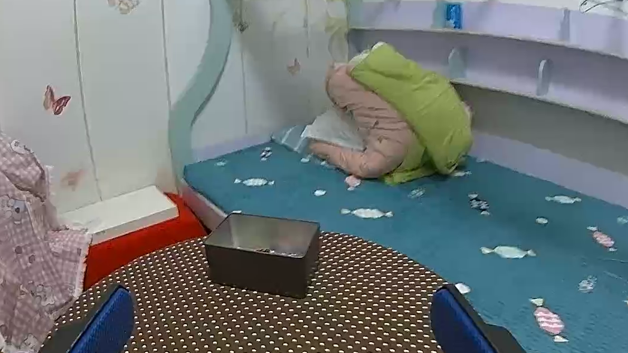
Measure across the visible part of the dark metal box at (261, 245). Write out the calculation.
Real size ≈ 11.0 cm
Edges: (256, 291), (265, 217)
Apparent size = √((265 - 256)² + (291 - 217)²) = 75 px
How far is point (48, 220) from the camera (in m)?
1.206
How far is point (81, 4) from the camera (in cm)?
125.8
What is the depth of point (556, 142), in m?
1.295
